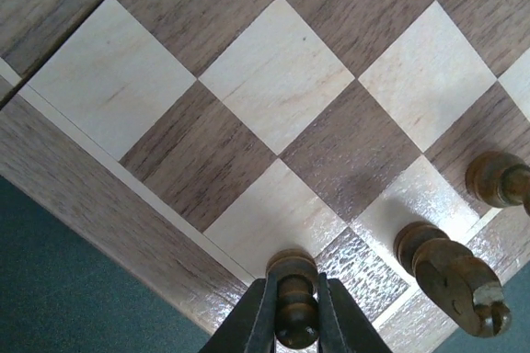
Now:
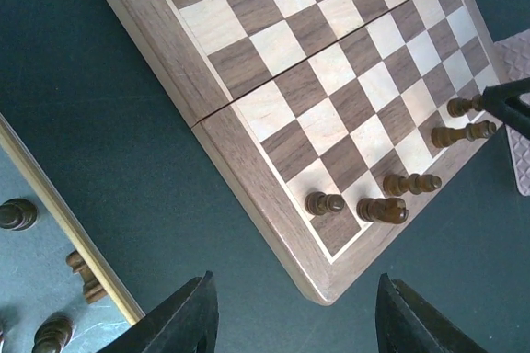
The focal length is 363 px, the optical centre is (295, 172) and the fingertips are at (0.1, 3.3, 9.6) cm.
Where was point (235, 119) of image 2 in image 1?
[40, 125]
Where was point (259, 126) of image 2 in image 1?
[107, 123]
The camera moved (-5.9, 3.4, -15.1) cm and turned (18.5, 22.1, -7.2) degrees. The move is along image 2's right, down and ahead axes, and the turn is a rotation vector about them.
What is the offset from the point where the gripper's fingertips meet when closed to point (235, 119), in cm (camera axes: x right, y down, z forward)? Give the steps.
Same point in image 1: (40, 125)
Lens distortion: small
With the camera's turn undone = (40, 125) rotated by (-18.5, -22.1, 7.2) degrees = (-258, 191)
Shift in x = -258 - 235 = -493 px
Pixels from centre = -258 - 295 = -553 px
Depth = (focal length · move right - pixels from centre · move ahead) / shift = (363 · (-5.9) - (-553) · (-15.1)) / (-493) = (-2141.7 - 8350.3) / (-493) = -10492 / (-493) = 21.3 cm
Right of the camera = (x - centre x) · depth / focal length = (235 - 295) · 21.3 / 363 = -3.5 cm
Down from the camera = (y - centre y) · depth / focal length = (119 - 172) · 21.3 / 363 = -3.1 cm
From the fingertips = (right, down, depth) - fingertips = (-3.5, -3.1, 21.3) - (0.1, 3.3, 9.6) = (-3.6, -6.4, 11.7) cm
Between the fingers? no
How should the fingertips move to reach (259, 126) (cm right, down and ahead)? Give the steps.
Same point in image 1: (107, 123)
Lens distortion: small
With the camera's turn undone = (107, 123) rotated by (-18.5, -22.1, 7.2) degrees = (-125, 203)
Shift in x = -125 - 259 = -384 px
Pixels from centre = -125 - 295 = -420 px
Depth = (focal length · move right - pixels from centre · move ahead) / shift = (363 · (-5.9) - (-420) · (-15.1)) / (-384) = (-2141.7 - 6342) / (-384) = -8483.7 / (-384) = 22.1 cm
Right of the camera = (x - centre x) · depth / focal length = (259 - 295) · 22.1 / 363 = -2.2 cm
Down from the camera = (y - centre y) · depth / focal length = (126 - 172) · 22.1 / 363 = -2.8 cm
From the fingertips = (right, down, depth) - fingertips = (-2.2, -2.8, 22.1) - (0.1, 3.3, 9.6) = (-2.3, -6.1, 12.5) cm
Between the fingers? no
